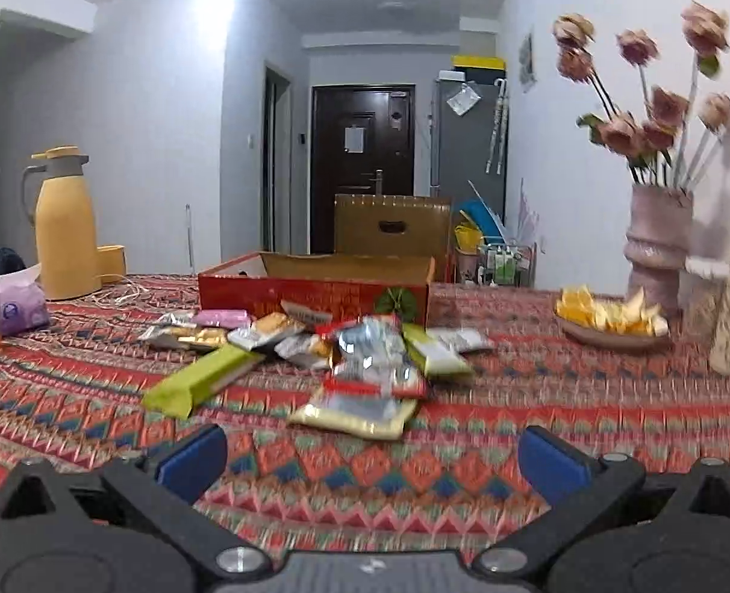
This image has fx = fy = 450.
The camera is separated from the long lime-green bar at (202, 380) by 39.3 cm.
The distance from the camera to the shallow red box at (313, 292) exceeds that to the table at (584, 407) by 21.0 cm.
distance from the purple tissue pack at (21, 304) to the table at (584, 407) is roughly 77.4 cm
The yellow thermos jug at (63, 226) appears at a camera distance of 73.4 cm.
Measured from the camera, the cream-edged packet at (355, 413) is 35.8 cm away.
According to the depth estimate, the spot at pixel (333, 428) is 35.0 cm from the camera.
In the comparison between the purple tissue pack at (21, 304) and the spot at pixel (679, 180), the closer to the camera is the purple tissue pack at (21, 304).
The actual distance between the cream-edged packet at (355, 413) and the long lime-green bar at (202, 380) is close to 15.0 cm.
